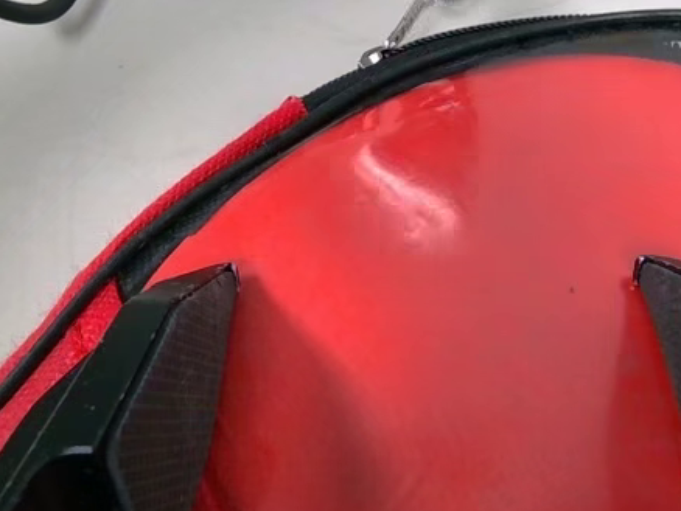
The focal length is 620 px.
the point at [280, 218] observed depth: 11.0 cm.
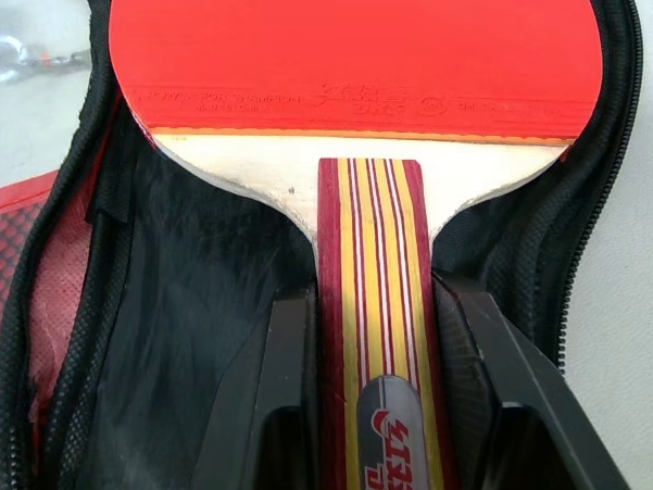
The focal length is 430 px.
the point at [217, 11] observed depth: 11.5 cm.
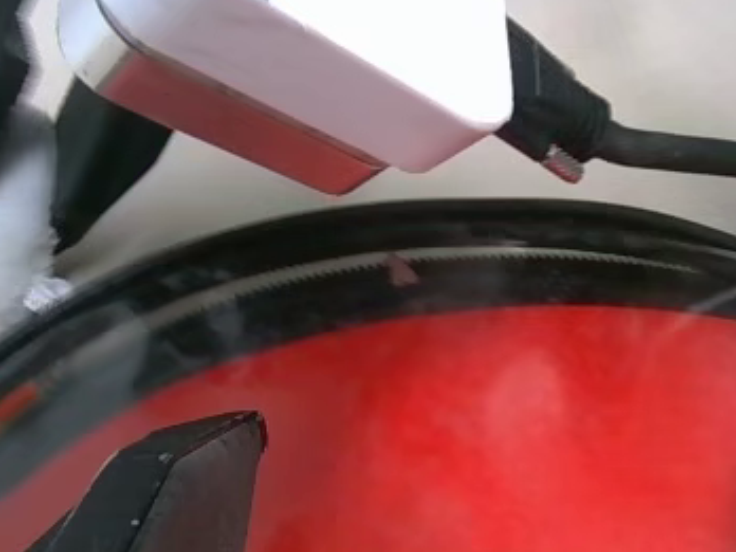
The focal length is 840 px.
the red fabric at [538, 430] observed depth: 11.5 cm.
